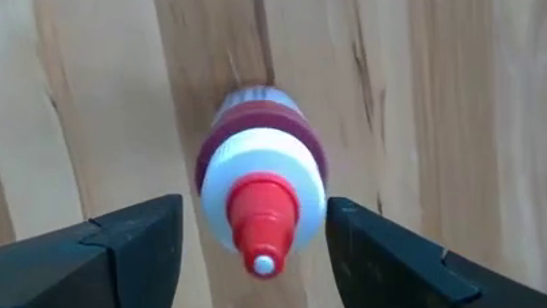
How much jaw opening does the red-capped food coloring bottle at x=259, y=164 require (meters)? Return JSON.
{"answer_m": 0.04}
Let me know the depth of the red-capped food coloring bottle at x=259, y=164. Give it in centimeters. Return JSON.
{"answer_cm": 9}
